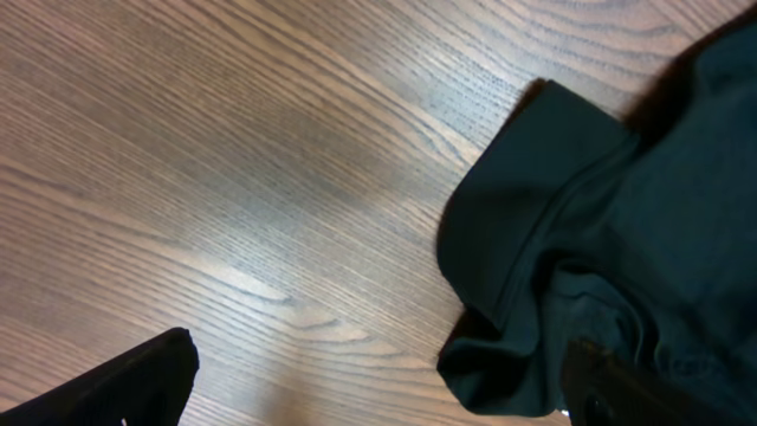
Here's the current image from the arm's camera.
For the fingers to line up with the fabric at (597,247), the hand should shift 16 cm to the right.
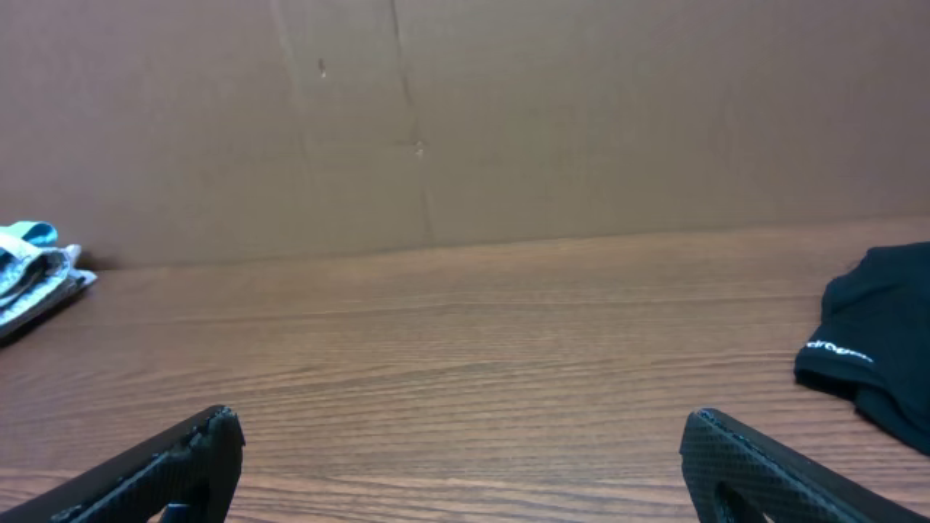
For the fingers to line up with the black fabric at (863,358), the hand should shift 28 cm to the right.
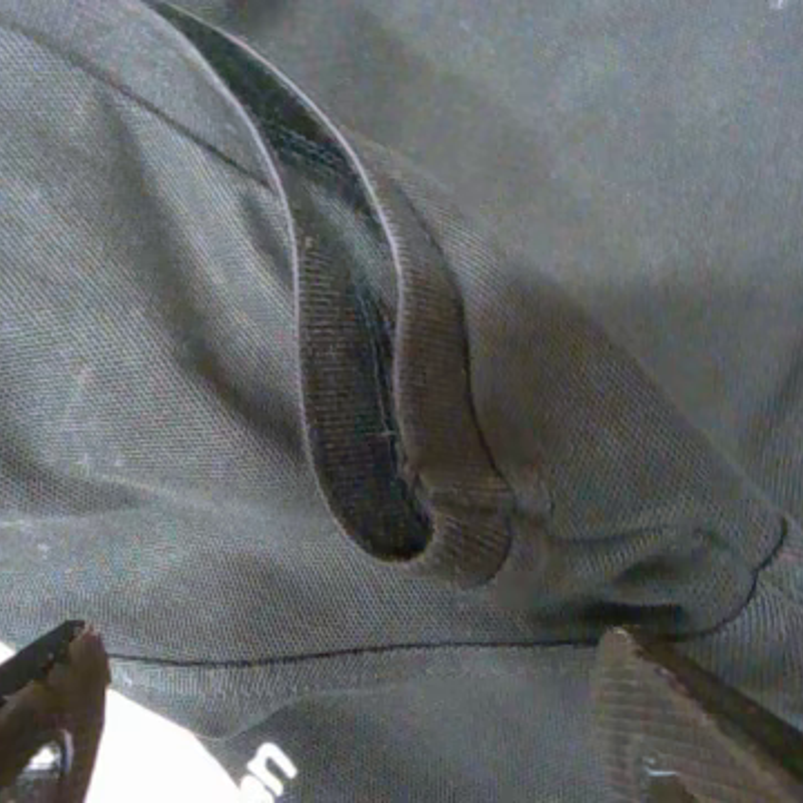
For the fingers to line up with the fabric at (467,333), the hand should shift 2 cm to the right.
